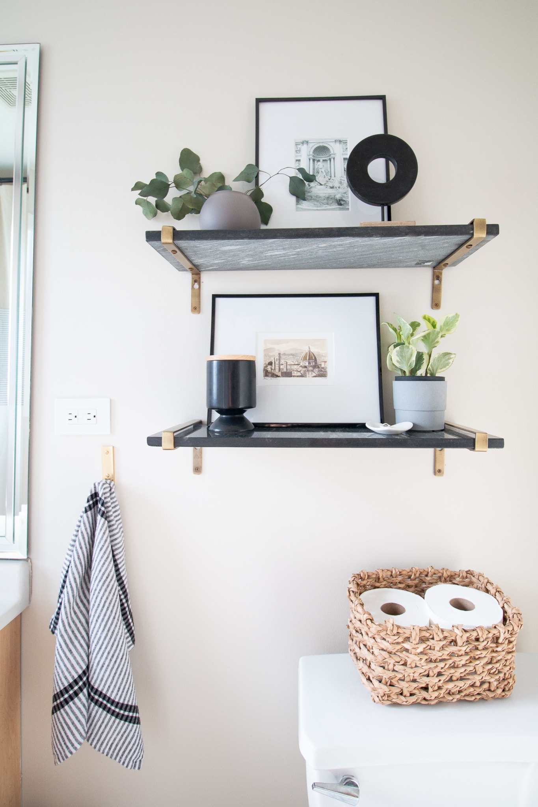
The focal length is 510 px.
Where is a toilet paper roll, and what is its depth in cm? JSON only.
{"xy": [462, 607], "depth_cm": 81.2}
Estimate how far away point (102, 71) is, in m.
0.95
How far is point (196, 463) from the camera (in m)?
0.95
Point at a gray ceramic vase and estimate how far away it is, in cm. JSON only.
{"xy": [229, 212], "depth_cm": 81.2}
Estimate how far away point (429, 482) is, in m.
0.95
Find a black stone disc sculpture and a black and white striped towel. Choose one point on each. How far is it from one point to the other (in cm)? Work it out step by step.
Black stone disc sculpture: at (390, 154), depth ≈ 82.5 cm
Black and white striped towel: at (96, 639), depth ≈ 87.1 cm
Difference in the image plane ≈ 95.2 cm
Depth difference = 87.1 - 82.5 = 4.6 cm
Straight-line distance = √(difference in the image plane² + depth difference²) = √(95.2² + 4.6²) = 95.3 cm
